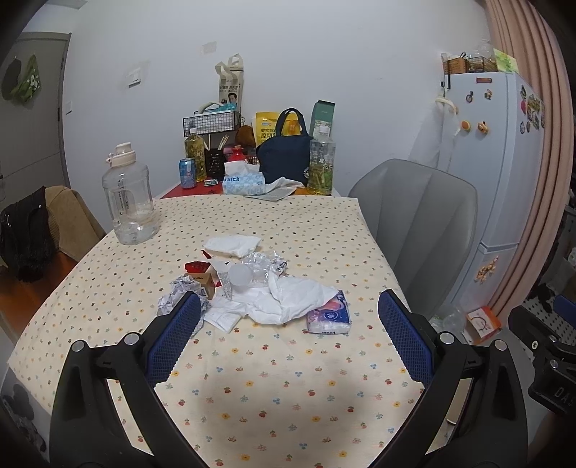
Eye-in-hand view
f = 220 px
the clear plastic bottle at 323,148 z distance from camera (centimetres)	67.1
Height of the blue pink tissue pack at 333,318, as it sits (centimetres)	2.0
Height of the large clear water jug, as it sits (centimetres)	20.3
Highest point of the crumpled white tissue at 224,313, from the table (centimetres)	1.6
